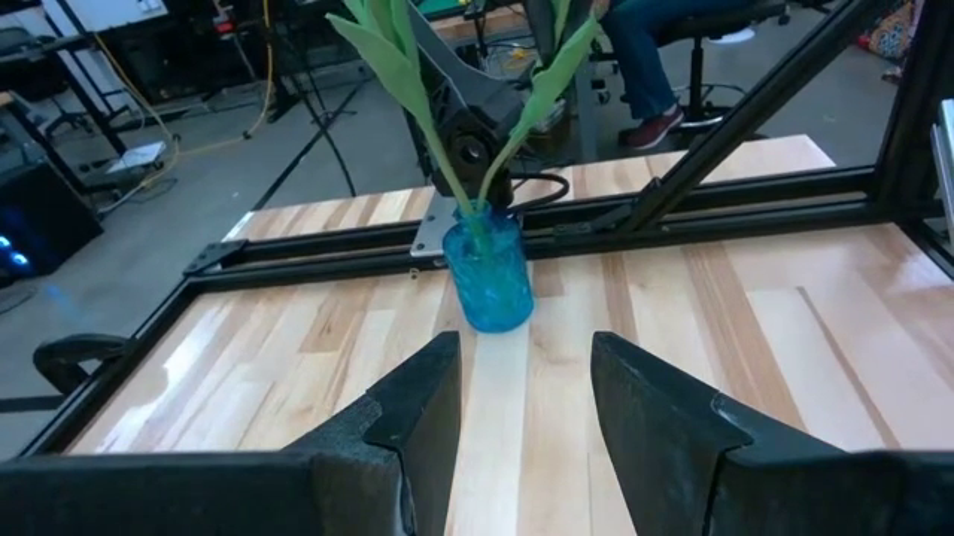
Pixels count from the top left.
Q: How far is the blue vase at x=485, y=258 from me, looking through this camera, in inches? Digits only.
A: 15.3
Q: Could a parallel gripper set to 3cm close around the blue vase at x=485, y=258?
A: no
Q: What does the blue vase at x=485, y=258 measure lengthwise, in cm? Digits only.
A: 10.7
